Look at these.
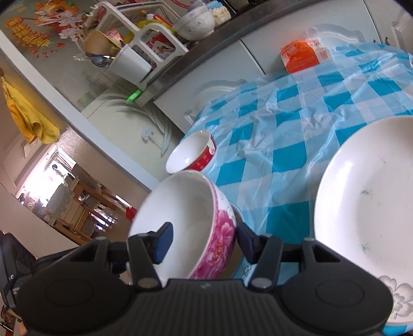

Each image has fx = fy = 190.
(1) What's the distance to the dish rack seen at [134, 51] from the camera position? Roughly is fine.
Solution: 50cm
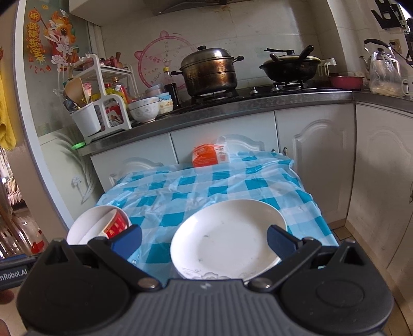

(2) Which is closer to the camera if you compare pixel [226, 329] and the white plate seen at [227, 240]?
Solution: Pixel [226, 329]
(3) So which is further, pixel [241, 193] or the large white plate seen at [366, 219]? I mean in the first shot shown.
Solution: Pixel [241, 193]
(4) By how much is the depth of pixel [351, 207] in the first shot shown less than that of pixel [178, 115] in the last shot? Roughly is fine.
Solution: 53cm
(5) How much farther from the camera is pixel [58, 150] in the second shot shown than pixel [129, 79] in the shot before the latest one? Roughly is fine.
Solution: 10cm
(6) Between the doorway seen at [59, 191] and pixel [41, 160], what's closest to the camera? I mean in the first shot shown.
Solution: The doorway seen at [59, 191]
